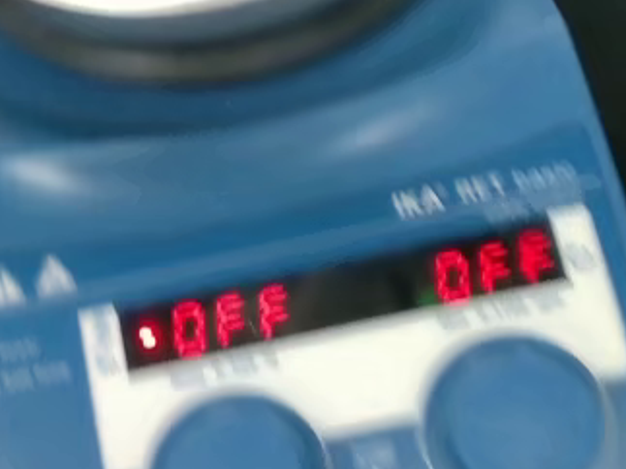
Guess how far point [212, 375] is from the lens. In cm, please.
27.0 cm

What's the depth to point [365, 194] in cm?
28.6 cm

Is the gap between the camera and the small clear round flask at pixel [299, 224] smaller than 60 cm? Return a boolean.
no small clear round flask in this image

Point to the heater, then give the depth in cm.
[311, 289], 27.7 cm

